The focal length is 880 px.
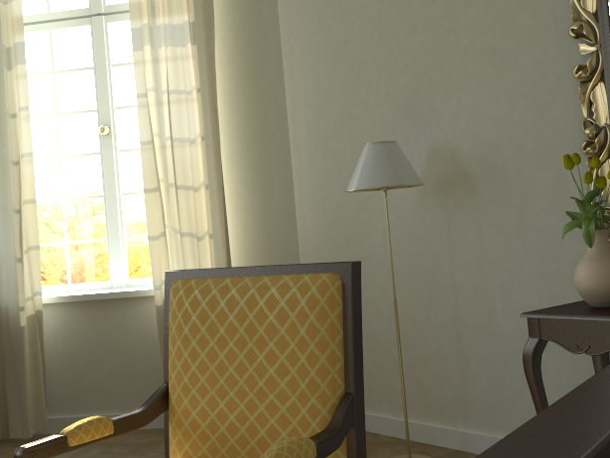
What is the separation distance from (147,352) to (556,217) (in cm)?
272

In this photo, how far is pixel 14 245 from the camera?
530cm

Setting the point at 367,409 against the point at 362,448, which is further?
the point at 367,409

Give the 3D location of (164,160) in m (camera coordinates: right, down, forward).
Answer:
(-0.86, -0.42, 5.31)

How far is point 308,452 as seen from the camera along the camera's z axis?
199cm

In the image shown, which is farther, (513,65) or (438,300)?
(438,300)

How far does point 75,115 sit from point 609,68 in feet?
11.7

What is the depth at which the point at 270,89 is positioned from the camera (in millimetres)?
5381

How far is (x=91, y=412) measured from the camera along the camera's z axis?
5532mm

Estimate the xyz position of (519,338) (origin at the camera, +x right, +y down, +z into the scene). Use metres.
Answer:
(0.99, 0.50, 4.17)

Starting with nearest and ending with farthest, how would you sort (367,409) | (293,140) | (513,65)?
1. (513,65)
2. (367,409)
3. (293,140)

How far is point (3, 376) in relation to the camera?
215 inches

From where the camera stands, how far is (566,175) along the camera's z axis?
12.8 ft

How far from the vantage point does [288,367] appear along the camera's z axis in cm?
229

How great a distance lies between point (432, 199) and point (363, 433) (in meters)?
2.42

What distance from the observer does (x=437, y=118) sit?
4443 millimetres

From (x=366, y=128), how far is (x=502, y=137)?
916 mm

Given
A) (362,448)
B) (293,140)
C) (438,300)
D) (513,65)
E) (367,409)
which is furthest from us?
(293,140)

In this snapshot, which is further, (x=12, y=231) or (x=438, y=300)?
(x=12, y=231)

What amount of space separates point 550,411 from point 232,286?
197 centimetres

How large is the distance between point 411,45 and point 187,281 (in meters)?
2.45

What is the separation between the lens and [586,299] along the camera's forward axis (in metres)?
3.48

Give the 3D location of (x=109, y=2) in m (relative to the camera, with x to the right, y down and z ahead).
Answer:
(-1.32, -1.53, 5.80)
